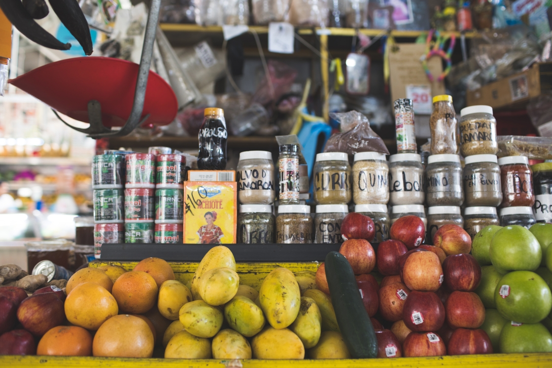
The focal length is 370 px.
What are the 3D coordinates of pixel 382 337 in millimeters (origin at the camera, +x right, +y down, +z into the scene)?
(273, 394, 955)

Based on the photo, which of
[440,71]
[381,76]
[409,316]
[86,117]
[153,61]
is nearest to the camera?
[409,316]

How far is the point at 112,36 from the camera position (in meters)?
2.46

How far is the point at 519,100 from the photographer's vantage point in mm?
2684

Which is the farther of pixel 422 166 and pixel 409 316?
pixel 422 166

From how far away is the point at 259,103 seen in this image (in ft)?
10.3

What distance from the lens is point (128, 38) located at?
2479 mm

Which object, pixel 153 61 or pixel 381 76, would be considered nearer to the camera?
pixel 153 61

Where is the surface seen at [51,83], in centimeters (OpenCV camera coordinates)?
(-80, -36, 132)

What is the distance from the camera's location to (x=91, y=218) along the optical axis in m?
2.12

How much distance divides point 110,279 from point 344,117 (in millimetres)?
1112

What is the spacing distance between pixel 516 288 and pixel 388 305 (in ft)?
1.06

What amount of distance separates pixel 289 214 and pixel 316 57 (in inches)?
92.3

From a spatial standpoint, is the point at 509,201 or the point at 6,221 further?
the point at 6,221

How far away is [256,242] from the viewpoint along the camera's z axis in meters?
1.35

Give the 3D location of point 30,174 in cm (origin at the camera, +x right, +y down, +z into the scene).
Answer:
(-343, -13, 518)

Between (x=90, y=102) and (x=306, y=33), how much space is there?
2209 mm

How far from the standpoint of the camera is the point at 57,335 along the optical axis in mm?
886

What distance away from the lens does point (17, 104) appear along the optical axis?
16.9 ft

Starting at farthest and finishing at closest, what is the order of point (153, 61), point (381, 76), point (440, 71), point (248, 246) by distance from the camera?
point (381, 76), point (440, 71), point (153, 61), point (248, 246)

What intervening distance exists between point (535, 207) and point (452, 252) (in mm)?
598

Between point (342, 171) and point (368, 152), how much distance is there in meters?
0.12

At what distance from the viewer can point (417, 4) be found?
3.41 metres
